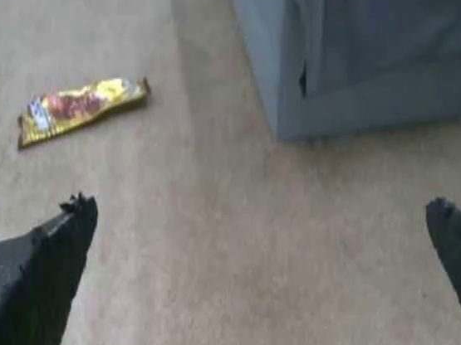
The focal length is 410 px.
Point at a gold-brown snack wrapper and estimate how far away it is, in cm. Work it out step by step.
Position in the image: (56, 114)
Edge pixels: (19, 125), (147, 84)
Size in the image = √((147 - 19)² + (125 - 84)²) = 134 px
Physical size ≈ 19.8 cm
Depth = focal length × physical size / size in the image = 410 × 19.8 / 134 = 60.6 cm
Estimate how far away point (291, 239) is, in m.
0.493
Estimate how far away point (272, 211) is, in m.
0.519
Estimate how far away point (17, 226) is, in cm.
51.6
